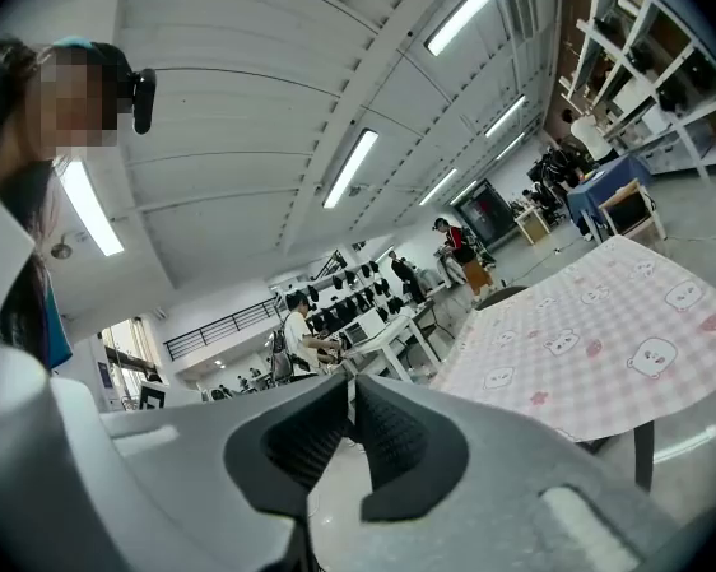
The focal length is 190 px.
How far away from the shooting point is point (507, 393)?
33.7 centimetres

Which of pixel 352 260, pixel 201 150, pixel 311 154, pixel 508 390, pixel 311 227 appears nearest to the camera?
pixel 508 390

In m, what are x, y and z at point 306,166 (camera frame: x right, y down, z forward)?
(-0.623, -1.471, 2.086)

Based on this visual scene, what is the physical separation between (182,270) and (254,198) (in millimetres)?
1591

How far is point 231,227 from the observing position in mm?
2227

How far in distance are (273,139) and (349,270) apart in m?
2.291

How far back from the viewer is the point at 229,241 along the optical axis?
2.427 metres

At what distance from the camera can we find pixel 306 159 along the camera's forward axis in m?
2.002

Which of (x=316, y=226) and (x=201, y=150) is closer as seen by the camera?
(x=201, y=150)

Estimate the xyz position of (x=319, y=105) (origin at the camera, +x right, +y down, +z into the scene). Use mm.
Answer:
(-359, -1752, 1426)

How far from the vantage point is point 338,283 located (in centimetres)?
310.8

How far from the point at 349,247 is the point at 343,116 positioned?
2867mm

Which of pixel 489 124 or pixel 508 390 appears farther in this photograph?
pixel 489 124

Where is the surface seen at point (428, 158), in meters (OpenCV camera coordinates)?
(1.463, -2.586, 3.396)

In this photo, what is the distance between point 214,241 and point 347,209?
242.1 cm

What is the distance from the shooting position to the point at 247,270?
314.9 cm

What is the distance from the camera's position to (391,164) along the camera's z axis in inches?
119.15

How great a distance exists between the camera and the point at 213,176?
1462 millimetres

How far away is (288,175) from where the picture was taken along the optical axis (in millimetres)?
2055

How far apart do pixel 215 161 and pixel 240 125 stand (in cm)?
40.9

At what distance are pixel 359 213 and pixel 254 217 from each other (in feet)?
7.836

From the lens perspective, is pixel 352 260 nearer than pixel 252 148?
No

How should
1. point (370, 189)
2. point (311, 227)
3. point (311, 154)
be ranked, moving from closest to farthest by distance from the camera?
point (311, 154)
point (370, 189)
point (311, 227)
